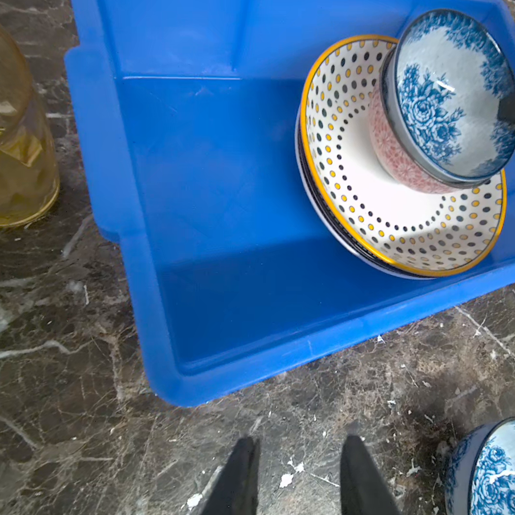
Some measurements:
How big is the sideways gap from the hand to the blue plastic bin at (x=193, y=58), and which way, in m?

left by 0.079

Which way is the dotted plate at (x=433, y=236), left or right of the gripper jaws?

right

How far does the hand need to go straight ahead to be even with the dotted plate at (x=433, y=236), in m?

0.211

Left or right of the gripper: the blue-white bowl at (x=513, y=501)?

right

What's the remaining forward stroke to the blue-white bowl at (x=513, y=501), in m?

0.107

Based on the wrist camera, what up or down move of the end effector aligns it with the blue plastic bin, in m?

up by 0.113

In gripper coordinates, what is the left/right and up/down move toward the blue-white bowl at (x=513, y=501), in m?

right by 0.191, down by 0.208

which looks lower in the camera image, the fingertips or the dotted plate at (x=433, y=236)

the fingertips

